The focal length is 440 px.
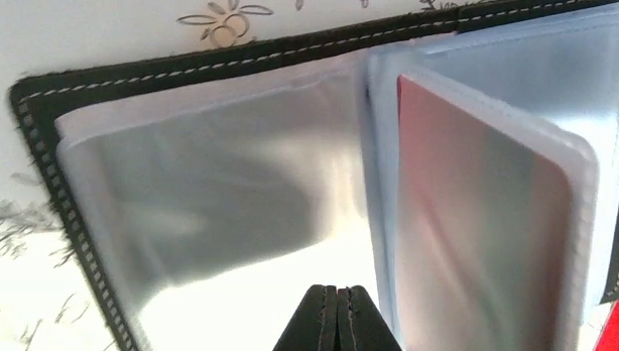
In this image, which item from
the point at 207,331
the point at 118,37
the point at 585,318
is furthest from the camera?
the point at 585,318

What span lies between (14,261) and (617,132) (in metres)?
0.16

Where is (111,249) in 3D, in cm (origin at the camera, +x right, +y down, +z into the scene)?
(-4.8, 1.8, 10.9)

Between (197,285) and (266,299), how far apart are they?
1.9 cm

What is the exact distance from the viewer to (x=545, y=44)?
0.10 metres

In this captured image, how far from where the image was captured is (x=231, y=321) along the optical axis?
4.85 inches

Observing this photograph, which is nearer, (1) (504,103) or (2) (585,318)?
(1) (504,103)

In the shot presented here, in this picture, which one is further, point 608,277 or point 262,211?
point 608,277

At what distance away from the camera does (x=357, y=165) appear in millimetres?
108

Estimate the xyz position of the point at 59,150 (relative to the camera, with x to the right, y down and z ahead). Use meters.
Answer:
(-0.055, -0.006, 0.099)

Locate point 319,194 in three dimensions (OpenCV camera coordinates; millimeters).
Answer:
(3, 4, 109)

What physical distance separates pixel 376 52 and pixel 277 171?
0.118 ft

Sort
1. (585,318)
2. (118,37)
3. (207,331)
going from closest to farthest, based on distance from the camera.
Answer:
(118,37) < (207,331) < (585,318)

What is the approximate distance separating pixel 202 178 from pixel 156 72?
0.03 m

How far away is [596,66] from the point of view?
10.7 cm

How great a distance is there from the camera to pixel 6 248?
0.11 m

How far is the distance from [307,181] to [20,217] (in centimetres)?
6.9

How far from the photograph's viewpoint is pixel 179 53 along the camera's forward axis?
0.314 feet

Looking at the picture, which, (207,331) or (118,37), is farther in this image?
(207,331)

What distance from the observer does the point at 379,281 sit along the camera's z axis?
0.409 feet

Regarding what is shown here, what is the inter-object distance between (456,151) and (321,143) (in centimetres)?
3.2

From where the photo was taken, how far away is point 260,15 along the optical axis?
9.5 centimetres

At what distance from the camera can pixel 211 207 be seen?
0.347ft
